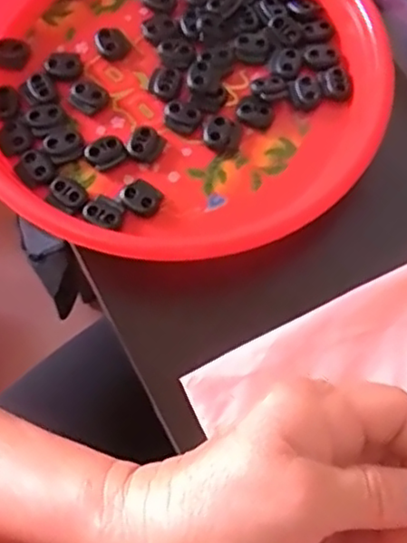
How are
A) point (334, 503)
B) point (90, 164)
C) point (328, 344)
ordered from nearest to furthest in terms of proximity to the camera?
point (334, 503), point (328, 344), point (90, 164)

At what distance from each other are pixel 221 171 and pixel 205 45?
85 millimetres

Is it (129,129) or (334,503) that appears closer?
(334,503)

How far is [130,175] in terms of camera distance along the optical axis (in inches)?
14.28

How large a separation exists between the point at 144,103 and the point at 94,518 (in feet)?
0.783

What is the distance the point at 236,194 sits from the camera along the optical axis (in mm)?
365

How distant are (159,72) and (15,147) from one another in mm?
94

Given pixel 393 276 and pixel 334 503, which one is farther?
pixel 393 276

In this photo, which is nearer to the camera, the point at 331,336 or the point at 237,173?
the point at 331,336

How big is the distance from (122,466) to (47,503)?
32mm

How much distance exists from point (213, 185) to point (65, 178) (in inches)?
3.18

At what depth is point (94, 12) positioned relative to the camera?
0.411 m

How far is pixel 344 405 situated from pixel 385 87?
0.201m

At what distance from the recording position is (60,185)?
1.168 feet

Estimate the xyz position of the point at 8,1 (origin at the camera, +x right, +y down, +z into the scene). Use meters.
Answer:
(-0.117, -0.161, 0.404)

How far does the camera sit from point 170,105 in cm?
37.8

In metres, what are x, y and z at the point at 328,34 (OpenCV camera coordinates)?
(0.077, -0.144, 0.411)

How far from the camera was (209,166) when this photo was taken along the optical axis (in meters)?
0.369

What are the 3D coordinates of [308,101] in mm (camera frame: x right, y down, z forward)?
(61, -98, 386)

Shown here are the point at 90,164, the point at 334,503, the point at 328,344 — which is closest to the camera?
the point at 334,503

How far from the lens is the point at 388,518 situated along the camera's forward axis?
0.236 meters

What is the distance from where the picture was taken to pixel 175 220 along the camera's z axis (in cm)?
35.7

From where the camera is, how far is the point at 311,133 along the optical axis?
0.385 m
